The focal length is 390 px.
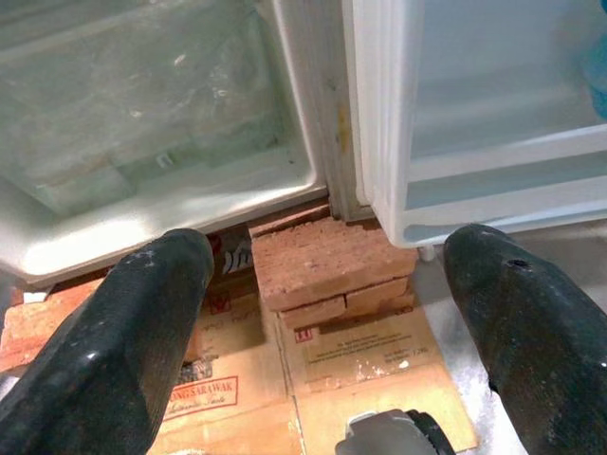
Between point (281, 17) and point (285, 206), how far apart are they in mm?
274

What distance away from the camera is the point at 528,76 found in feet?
1.097

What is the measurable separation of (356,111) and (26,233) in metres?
0.465

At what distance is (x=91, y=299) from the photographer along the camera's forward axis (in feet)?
0.210

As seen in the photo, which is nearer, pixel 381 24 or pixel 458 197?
pixel 381 24

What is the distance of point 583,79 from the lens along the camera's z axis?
342 mm

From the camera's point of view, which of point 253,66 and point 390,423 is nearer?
point 390,423

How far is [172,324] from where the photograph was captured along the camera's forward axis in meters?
0.073

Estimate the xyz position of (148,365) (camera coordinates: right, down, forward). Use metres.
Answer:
(-0.026, 0.023, 0.065)

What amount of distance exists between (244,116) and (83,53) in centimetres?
18.7

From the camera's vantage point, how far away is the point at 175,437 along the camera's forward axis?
1.969 feet

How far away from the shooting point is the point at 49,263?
512mm

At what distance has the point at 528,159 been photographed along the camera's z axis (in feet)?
0.986

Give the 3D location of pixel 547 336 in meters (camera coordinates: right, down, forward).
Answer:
(0.039, 0.018, 0.061)

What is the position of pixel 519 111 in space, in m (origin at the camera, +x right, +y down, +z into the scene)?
(0.203, -0.110, 0.359)

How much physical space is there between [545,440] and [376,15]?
0.735 feet

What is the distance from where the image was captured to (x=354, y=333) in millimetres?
643

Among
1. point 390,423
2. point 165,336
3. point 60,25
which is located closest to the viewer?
point 165,336

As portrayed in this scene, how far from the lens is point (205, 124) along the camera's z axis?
49.5 centimetres

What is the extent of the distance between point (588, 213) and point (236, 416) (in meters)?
0.546

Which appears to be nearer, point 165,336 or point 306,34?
point 165,336

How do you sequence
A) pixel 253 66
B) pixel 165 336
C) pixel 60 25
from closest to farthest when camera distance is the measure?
1. pixel 165 336
2. pixel 60 25
3. pixel 253 66

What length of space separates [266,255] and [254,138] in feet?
0.537
